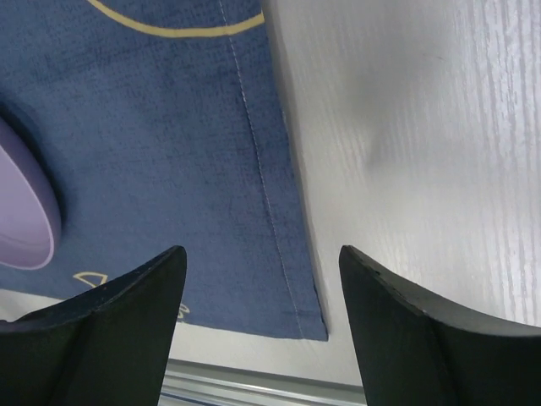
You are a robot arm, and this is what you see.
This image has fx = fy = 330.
[request] Please identify which of the spot at x=20, y=23 and the spot at x=224, y=283 is nearest the camera. Answer in a sentence.
[reply] Measured from the camera, the closer of the spot at x=20, y=23 and the spot at x=224, y=283 is the spot at x=20, y=23.
[request] For this image, determine the depth of the spot at x=48, y=102. Measure in cm. Roughly is fine. Answer in a sentence.
[reply] The image puts the spot at x=48, y=102 at a depth of 21 centimeters.
[request] The spot at x=130, y=156 nearer to the lens than the spot at x=452, y=102?
[reply] no
[request] Estimate the camera's range to the spot at x=68, y=352. Measure in cm. Roughly is fine. Answer in a sentence.
[reply] Relative to the camera, the spot at x=68, y=352 sits at a depth of 6 centimeters.
[request] is the spot at x=402, y=155 further away than 10 centimeters from cam
[reply] yes
[request] how far apart the spot at x=130, y=156 and the spot at x=452, y=102
Measure in cm. Roughly is fine. Reply in plain English.
[reply] Straight-line distance, the spot at x=130, y=156 to the spot at x=452, y=102: 19 centimeters.
[request] Straight-line distance, the spot at x=224, y=283 to the spot at x=402, y=155 (cm)? Roughly is fine. Answer in a sentence.
[reply] The spot at x=402, y=155 lies at a distance from the spot at x=224, y=283 of about 17 centimeters.
